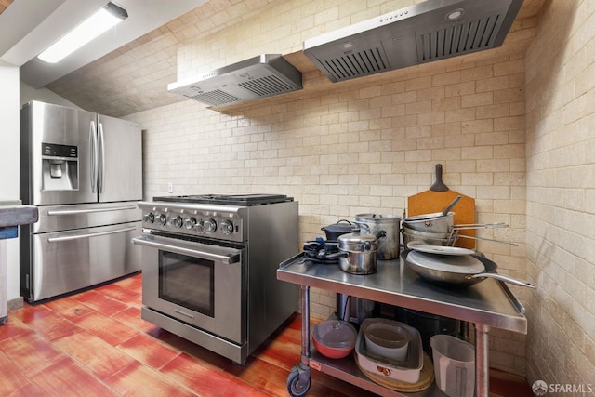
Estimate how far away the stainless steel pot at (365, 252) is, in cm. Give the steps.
Endpoints: (338, 238), (384, 237)
True size ≈ 23.3 cm
Apparent size = sqrt((384 - 338)^2 + (238 - 237)^2) = 46 px
Focal length ≈ 250 px
Depth = focal length * true size / apparent size = 250 * 23.3 / 46 = 126.6 cm
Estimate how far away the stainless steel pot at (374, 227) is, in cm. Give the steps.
Endpoints: (379, 214), (379, 259)
True size ≈ 27.3 cm
Apparent size = 259 - 214 = 45 px
Depth = focal length * true size / apparent size = 250 * 27.3 / 45 = 151.7 cm
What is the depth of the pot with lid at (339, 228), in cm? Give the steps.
Endpoints: (325, 239), (356, 226)
True size ≈ 23.0 cm
Apparent size = sqrt((356 - 325)^2 + (239 - 226)^2) = 34 px
Depth = focal length * true size / apparent size = 250 * 23.0 / 34 = 169.1 cm
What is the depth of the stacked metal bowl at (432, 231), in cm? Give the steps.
Endpoints: (400, 231), (457, 231)
True size ≈ 32.7 cm
Apparent size = 457 - 400 = 57 px
Depth = focal length * true size / apparent size = 250 * 32.7 / 57 = 143.4 cm
